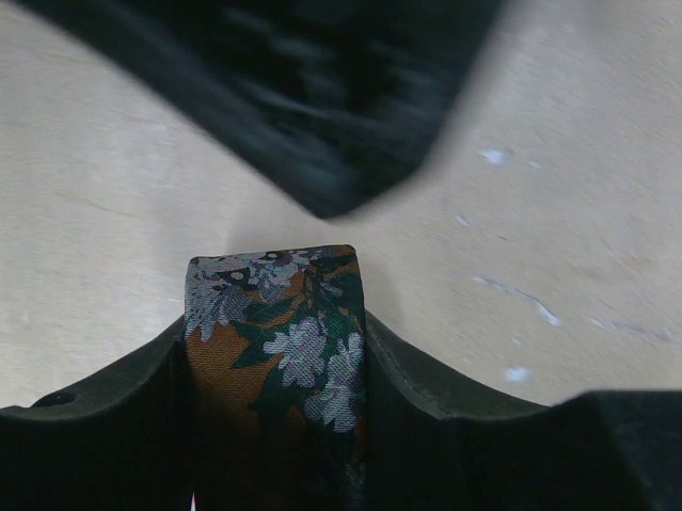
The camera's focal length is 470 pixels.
> Figure out the distance from the fingertips to the fabric seen at x=274, y=301. Report lengths in m.
0.040 meters.
